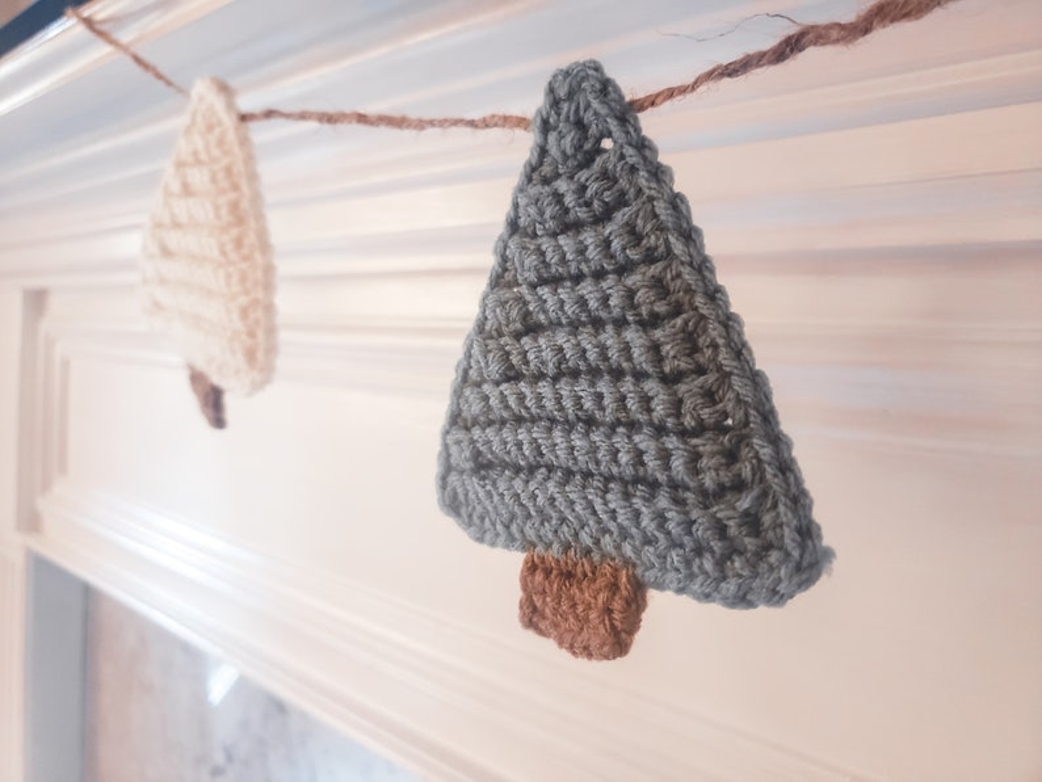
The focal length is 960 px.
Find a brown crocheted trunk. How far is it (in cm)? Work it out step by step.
Pixel: (582, 604)
Endpoints: (521, 579), (639, 627)
Size in pixels = √((639 - 521)² + (627 - 579)²) = 127 px
True size ≈ 2.5 cm
Depth = focal length × true size / size in pixels = 960 × 2.5 / 127 = 18.9 cm
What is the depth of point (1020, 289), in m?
0.19
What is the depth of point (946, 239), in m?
0.19
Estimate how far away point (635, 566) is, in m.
0.18
